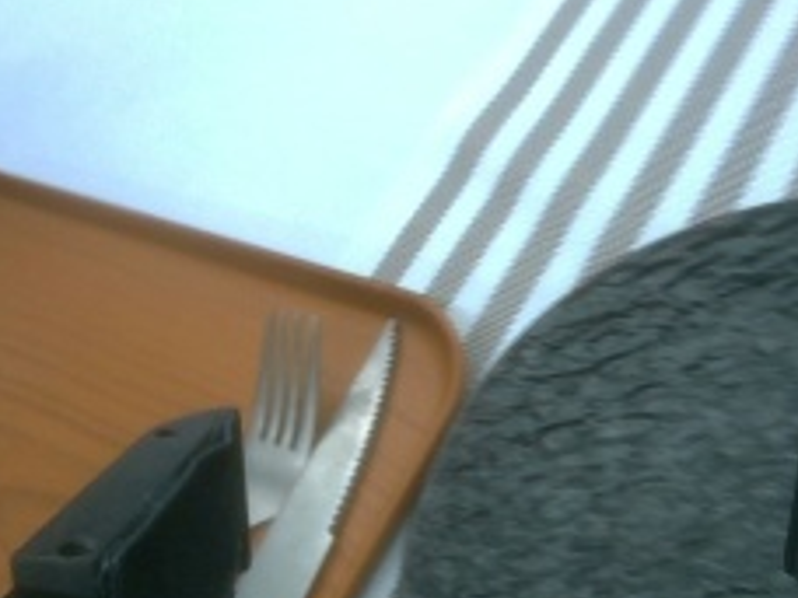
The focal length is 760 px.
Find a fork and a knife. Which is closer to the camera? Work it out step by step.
Fork: pixel (285, 403), depth ≈ 22.8 cm
Knife: pixel (274, 582), depth ≈ 20.5 cm
Compare the depths: 20.5 < 22.8
Closer to the camera: knife
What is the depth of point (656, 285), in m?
0.201
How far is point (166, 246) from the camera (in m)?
0.295
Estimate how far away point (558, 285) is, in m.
0.235
